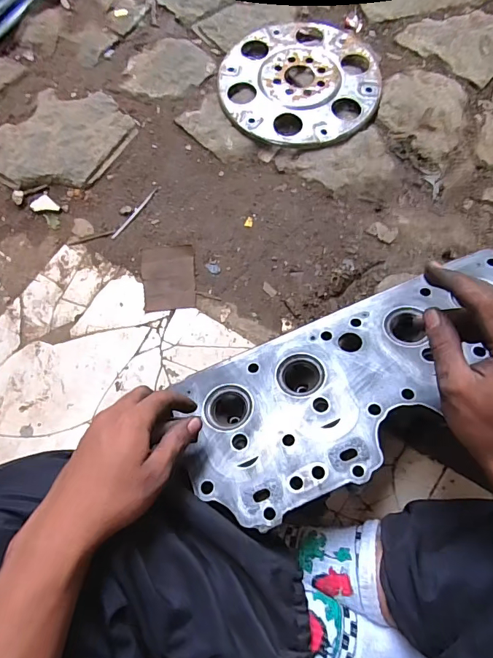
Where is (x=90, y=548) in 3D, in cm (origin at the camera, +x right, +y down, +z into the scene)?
(-10.8, 15.2, 29.6)

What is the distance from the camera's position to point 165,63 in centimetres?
73.2

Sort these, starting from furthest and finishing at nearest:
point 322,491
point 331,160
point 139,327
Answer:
point 331,160 → point 139,327 → point 322,491

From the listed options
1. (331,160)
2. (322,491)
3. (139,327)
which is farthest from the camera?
(331,160)

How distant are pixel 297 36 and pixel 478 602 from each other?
0.820 m

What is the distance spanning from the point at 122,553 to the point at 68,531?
53 millimetres

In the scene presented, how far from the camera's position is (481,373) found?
0.309 m

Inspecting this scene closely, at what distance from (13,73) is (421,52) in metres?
0.694

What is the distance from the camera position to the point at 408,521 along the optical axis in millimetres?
415

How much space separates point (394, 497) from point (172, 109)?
66.9 centimetres

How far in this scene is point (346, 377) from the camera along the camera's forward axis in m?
0.439

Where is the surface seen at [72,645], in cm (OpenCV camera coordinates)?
(-12.1, 22.0, 29.9)

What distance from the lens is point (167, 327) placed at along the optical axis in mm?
599

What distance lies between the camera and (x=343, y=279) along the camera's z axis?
0.617 m

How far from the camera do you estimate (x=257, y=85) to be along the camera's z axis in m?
0.697

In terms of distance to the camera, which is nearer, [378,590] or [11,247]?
[378,590]

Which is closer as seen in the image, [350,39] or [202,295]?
[202,295]

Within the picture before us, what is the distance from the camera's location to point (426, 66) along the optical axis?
72.4 centimetres

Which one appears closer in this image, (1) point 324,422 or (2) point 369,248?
(1) point 324,422

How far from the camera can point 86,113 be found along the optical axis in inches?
27.08

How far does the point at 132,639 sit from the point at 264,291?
0.425m

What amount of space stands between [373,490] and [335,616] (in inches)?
6.47

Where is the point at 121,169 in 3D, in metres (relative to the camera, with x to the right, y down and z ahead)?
(-0.197, -0.251, 0.677)
